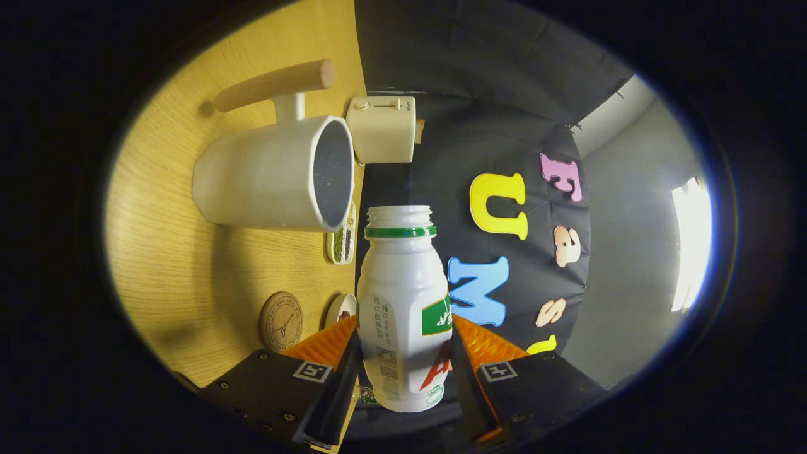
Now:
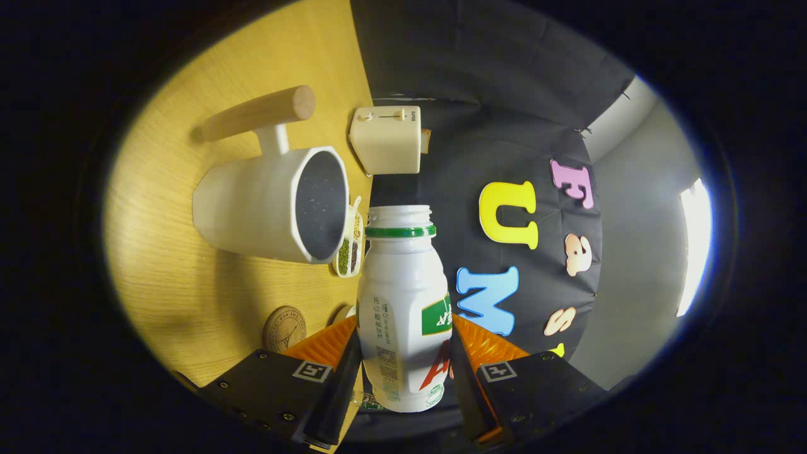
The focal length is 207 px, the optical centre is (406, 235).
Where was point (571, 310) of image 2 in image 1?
[561, 301]
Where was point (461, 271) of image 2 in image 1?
[452, 260]
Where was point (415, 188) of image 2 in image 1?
[406, 177]
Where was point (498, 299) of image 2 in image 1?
[489, 289]
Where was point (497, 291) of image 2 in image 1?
[488, 281]
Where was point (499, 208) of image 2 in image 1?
[489, 199]
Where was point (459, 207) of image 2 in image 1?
[450, 197]
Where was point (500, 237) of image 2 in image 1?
[490, 227]
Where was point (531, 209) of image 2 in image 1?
[520, 201]
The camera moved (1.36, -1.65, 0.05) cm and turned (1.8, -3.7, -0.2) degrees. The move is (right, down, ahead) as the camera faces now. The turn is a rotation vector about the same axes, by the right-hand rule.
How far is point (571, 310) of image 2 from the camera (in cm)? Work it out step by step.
In image 1: (561, 301)
Lens distortion: too large to triangulate
Depth by eye ≈ 62.8 cm
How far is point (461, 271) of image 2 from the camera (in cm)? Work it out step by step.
In image 1: (452, 260)
Lens distortion: small
Corrected for the turn = (452, 260) rotated by (-1.8, 3.7, 0.2) degrees = (466, 267)
Shift in x = 466 - 461 = 5 px, too small to triangulate
Depth by eye ≈ 65.4 cm
